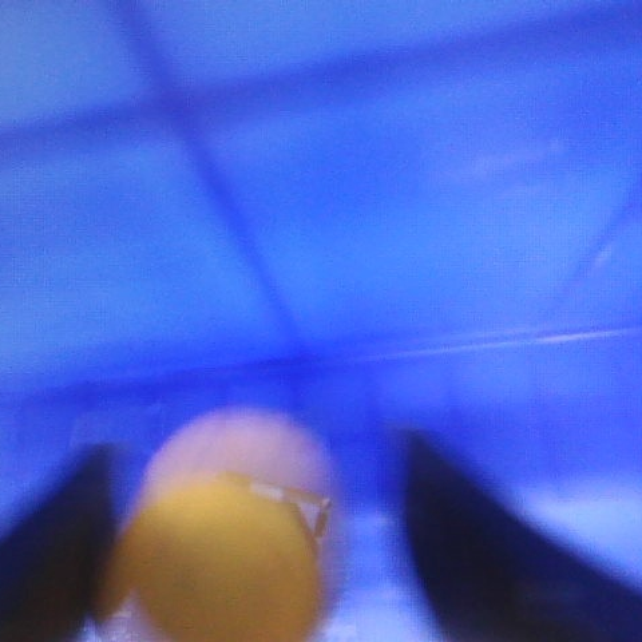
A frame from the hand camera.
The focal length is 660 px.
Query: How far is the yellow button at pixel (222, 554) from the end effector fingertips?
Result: 1.4 cm
